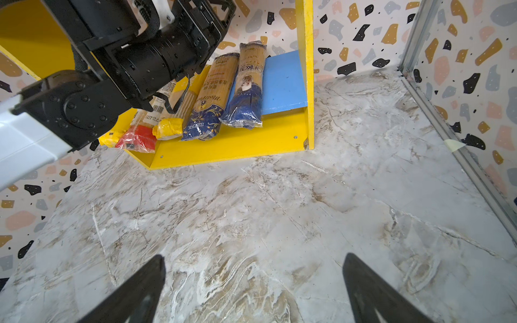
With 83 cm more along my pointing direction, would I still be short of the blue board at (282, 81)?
Nope.
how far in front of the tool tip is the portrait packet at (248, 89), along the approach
32.6 cm.
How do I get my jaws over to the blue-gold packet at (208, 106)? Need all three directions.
9.2 cm left, 1.0 cm up and 32.1 cm forward.
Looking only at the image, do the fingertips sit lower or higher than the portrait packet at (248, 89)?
Lower.
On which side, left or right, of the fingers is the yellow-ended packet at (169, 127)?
Left.
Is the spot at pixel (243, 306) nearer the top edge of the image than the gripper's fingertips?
Nope.
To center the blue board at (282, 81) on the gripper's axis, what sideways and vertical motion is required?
6.8 cm right and 5.2 cm up.
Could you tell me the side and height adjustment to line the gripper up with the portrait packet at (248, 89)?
0.9 cm left and 4.1 cm up.
